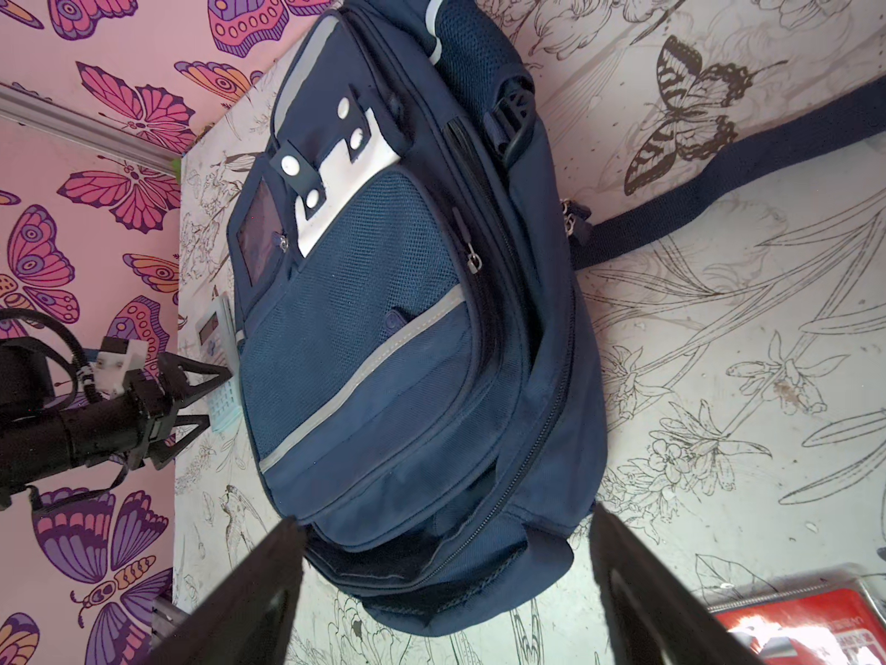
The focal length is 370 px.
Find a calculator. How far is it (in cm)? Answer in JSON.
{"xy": [217, 324], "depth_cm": 54.6}
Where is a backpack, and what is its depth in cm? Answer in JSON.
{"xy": [423, 382], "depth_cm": 20.6}
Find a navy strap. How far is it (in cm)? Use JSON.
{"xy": [874, 109], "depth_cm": 17.8}
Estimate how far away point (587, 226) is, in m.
0.226
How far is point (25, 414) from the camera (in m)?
0.349
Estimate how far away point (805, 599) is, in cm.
17.7
